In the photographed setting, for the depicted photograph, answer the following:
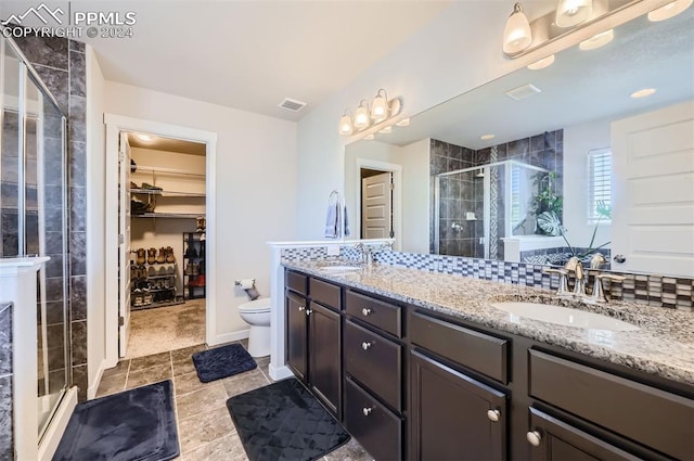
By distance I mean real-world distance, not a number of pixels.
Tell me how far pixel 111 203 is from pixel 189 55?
1.40m

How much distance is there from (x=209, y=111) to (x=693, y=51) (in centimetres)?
333

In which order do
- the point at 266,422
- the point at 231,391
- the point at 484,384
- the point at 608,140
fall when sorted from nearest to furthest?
the point at 484,384, the point at 608,140, the point at 266,422, the point at 231,391

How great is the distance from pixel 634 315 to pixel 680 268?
0.27m

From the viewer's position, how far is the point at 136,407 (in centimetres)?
190

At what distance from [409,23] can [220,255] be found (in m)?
2.63

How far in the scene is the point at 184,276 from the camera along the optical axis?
4.66 m

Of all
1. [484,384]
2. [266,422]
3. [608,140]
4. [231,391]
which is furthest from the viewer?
[231,391]

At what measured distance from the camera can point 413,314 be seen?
3.83 ft

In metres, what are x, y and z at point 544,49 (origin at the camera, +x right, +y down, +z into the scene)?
(0.90, -0.82, 1.30)

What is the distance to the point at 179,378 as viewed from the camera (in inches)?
89.6

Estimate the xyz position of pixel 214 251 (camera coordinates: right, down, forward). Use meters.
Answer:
(-1.37, 0.21, 2.96)

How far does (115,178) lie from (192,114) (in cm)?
93

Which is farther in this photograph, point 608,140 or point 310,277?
point 310,277

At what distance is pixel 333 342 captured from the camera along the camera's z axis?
1673 millimetres

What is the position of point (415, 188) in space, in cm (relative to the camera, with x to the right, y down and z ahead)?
(49, -30, 204)

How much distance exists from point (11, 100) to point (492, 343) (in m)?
2.67

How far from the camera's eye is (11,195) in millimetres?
1610

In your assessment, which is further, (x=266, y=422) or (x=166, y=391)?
(x=166, y=391)

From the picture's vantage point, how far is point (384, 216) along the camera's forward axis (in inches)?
91.1

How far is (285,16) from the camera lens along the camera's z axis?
69.7 inches

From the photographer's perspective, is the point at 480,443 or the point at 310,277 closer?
the point at 480,443

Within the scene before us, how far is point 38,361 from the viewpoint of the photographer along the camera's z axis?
4.78 feet
